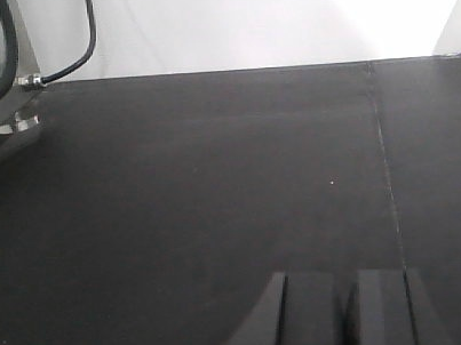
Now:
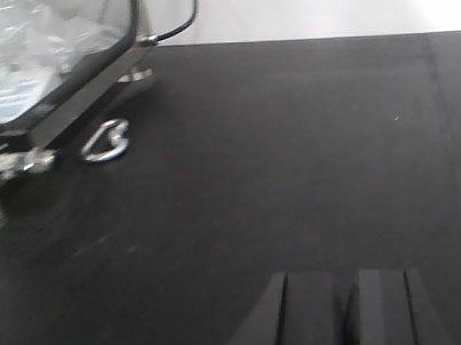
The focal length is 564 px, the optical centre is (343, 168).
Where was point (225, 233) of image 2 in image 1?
out of view
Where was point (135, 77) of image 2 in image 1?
[19, 126]
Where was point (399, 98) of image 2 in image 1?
[338, 151]
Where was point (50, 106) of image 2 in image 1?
out of view
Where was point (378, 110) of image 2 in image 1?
[311, 168]
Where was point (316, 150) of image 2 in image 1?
[230, 231]
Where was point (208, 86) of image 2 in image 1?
[108, 136]
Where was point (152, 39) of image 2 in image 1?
[37, 82]
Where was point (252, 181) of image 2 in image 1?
[139, 285]
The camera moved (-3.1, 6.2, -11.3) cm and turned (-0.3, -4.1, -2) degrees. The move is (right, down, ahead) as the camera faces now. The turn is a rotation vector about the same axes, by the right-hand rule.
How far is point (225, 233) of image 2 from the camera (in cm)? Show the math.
Match in image 1: out of view, so can't triangulate
Depth by eye ≈ 44.0 cm
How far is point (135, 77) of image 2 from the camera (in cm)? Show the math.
Match in image 1: (19, 126)
Lens distortion: small
Without the rotation = (19, 126) rotated by (0.3, 4.1, 2) degrees = (72, 114)
Disparity in x = 72 - 135 = -63 px
Pixels from centre = 72 - 343 = -271 px
Depth = (focal length × move right - pixels from centre × move ahead) / disparity = (564 × (-3.1) - (-271) × (-11.3)) / (-63) = (-1748.4 - 3062.3) / (-63) = -4810.7 / (-63) = 76.4 cm
